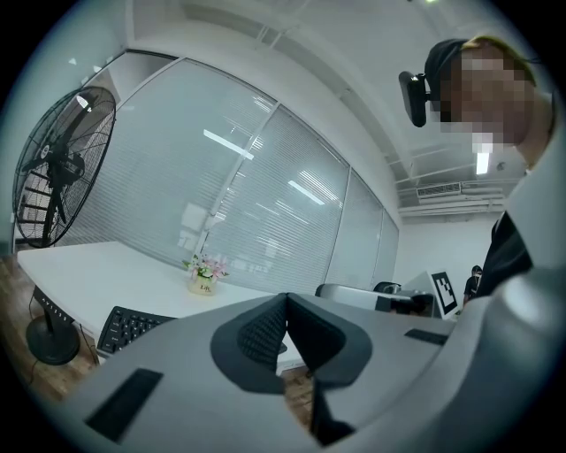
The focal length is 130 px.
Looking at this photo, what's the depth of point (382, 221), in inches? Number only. 72.4
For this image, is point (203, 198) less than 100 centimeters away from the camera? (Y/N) Y
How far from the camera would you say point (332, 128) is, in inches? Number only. 50.6
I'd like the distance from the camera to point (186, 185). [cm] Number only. 65.0
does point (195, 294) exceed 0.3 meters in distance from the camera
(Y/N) Y
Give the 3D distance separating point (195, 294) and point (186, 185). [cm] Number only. 58.7
